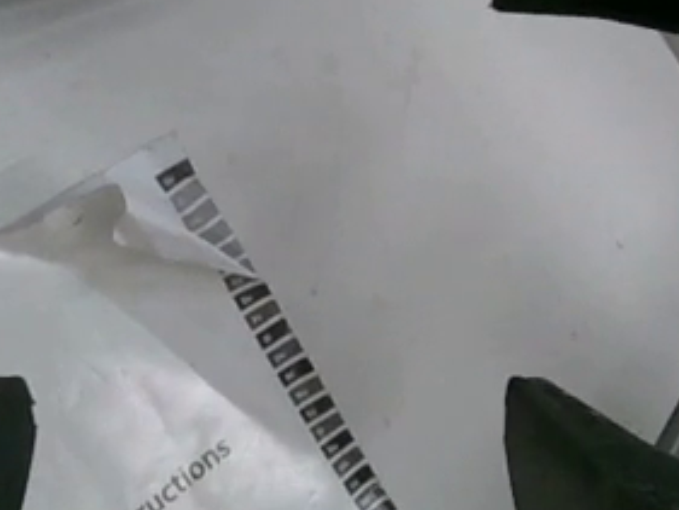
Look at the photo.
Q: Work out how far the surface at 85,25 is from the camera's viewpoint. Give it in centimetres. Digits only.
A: 36.9
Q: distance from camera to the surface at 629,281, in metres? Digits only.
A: 0.544
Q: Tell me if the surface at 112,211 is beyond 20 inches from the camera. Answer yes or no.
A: no
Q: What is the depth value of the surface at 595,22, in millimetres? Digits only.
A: 653
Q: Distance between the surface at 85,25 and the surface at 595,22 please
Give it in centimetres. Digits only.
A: 39.9
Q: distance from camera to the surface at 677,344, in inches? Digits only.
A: 21.6
